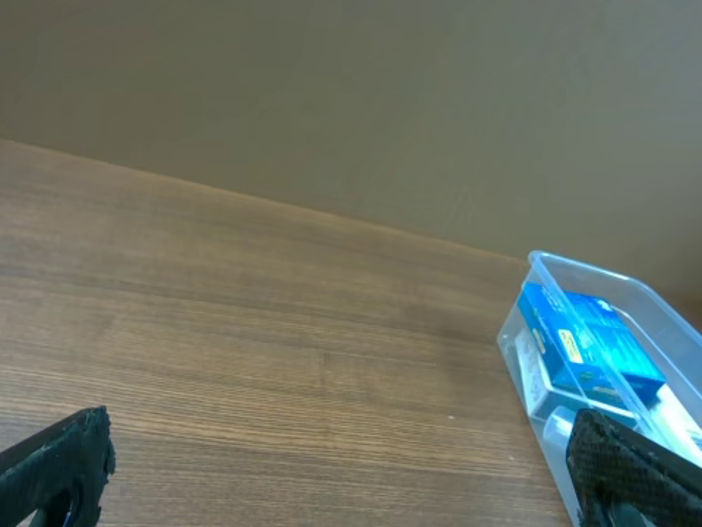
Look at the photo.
the spot at (239, 480) / the blue box at (594, 347) distance: 28 cm
the spot at (204, 255) depth value: 46 cm
depth to the blue box at (594, 347): 37 cm
the spot at (660, 79) or the spot at (672, 265) in front: The spot at (660, 79)
sensor-to-spot at (75, 41) distance: 49 cm
far object the spot at (223, 316) vs the spot at (239, 480): The spot at (223, 316)
the spot at (223, 316) ↔ the spot at (75, 41) distance: 35 cm
